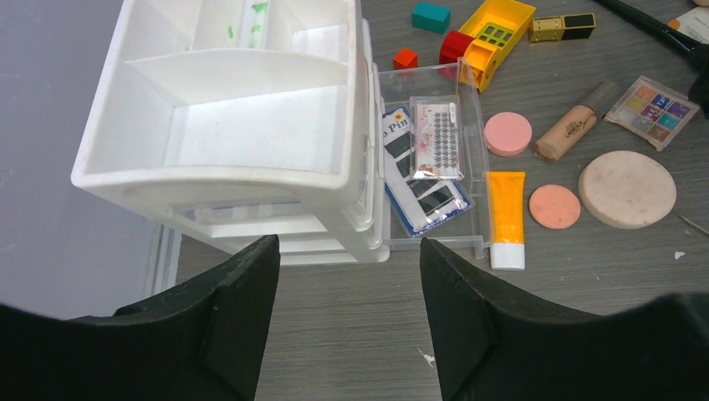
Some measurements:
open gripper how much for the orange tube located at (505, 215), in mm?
35 millimetres.
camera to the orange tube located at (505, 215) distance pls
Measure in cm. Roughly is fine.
40 centimetres.
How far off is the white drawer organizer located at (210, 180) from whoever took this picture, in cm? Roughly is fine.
21 centimetres.
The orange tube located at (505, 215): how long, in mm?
116 millimetres.
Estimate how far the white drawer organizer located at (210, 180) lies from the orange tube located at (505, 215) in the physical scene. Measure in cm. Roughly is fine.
32 centimetres.
